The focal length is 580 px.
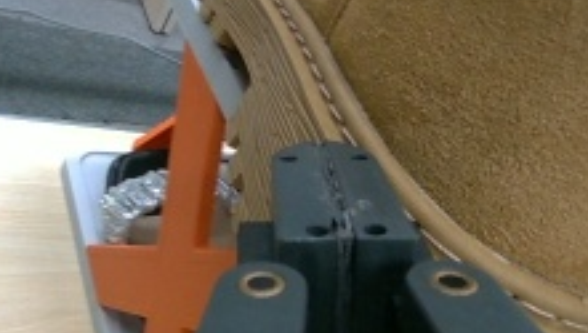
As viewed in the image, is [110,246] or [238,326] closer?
[238,326]

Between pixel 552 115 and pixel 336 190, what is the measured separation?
6.9cm

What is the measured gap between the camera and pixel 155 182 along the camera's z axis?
322 millimetres

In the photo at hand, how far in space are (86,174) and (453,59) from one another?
0.275m

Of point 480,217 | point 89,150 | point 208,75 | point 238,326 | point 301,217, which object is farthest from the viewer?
point 89,150

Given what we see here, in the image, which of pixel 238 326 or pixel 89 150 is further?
pixel 89 150

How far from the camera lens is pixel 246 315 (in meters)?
0.065

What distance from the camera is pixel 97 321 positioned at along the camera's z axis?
0.982 ft

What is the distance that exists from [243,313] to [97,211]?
0.976 ft

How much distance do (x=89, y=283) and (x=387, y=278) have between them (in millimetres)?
266

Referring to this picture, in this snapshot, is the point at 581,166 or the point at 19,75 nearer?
the point at 581,166

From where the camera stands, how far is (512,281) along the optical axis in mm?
117

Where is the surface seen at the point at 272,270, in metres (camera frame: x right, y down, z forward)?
(-0.003, 0.013, 0.073)

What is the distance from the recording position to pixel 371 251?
0.262ft

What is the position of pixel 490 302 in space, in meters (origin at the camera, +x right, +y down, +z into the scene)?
(0.022, 0.015, 0.067)

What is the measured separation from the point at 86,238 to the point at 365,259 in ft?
0.911

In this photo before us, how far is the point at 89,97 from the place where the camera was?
1.364m

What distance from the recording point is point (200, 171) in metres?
0.222

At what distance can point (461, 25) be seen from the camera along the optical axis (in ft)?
0.461

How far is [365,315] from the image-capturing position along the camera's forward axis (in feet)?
0.270

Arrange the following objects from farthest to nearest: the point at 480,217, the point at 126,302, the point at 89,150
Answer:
the point at 89,150, the point at 126,302, the point at 480,217

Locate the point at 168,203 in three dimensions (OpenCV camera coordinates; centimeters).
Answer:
(-5.3, 1.5, 24.1)
